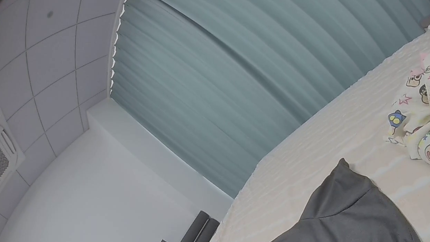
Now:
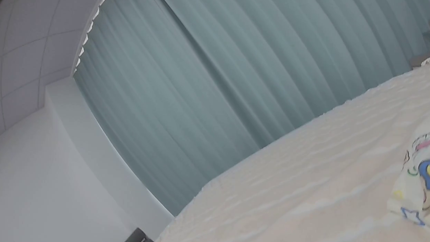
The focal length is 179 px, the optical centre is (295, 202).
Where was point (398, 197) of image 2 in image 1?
[388, 134]
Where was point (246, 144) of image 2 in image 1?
[288, 122]
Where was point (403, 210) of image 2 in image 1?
[389, 139]
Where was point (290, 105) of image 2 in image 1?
[320, 82]
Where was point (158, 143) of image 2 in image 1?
[208, 135]
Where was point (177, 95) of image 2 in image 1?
[218, 91]
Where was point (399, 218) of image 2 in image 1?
[388, 143]
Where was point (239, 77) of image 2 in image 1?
[270, 66]
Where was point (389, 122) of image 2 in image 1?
[393, 91]
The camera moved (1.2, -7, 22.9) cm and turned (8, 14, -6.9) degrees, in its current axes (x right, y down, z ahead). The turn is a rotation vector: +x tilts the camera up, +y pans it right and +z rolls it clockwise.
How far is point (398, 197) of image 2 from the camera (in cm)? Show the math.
Match in image 1: (388, 134)
Lens distortion: too large to triangulate
Depth ≈ 17.7 cm
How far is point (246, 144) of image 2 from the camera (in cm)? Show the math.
Match in image 1: (288, 122)
Lens distortion: small
Without the rotation = (288, 122) rotated by (-8, -14, 6.9) degrees = (253, 145)
Shift in x = 253 - 246 = 7 px, too small to triangulate
Depth ≈ 143.5 cm
